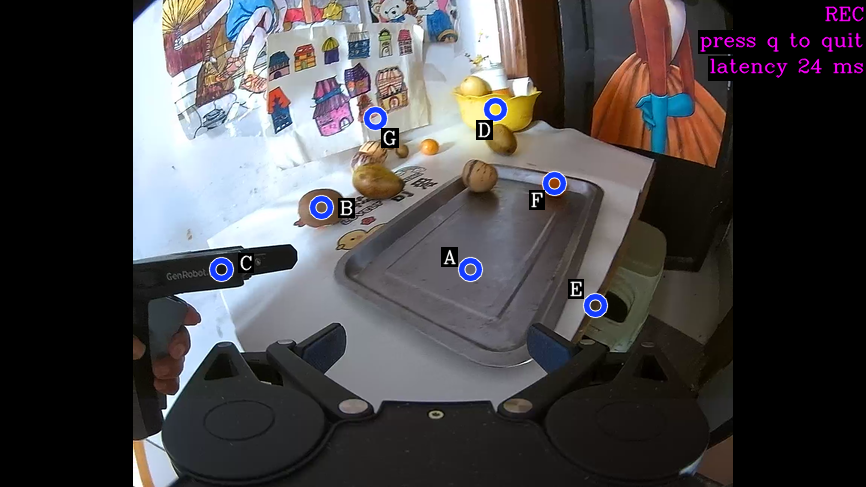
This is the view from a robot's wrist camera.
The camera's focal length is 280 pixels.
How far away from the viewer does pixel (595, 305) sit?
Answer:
20.2 cm
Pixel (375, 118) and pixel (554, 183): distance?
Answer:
37.3 cm
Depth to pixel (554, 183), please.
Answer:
32.0 cm
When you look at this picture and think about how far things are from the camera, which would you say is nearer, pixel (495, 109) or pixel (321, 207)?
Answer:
pixel (321, 207)
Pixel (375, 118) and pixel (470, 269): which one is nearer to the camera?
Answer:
pixel (470, 269)
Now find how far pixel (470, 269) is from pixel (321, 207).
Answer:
19.3 cm
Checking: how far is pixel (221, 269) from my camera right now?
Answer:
11.8 cm
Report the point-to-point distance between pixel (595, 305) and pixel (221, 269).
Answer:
26.1 cm
